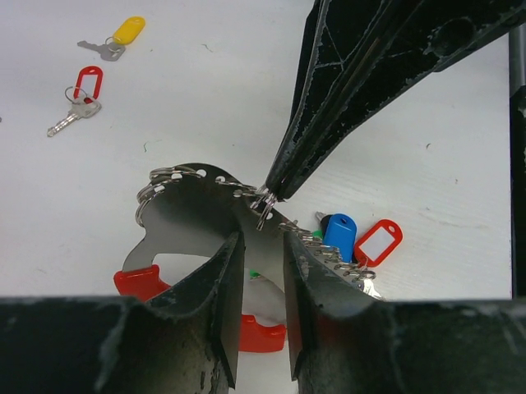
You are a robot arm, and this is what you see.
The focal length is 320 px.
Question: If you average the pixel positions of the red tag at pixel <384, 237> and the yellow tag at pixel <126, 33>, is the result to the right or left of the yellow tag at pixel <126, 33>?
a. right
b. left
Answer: a

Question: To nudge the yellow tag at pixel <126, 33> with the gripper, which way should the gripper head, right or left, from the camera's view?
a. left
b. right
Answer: a

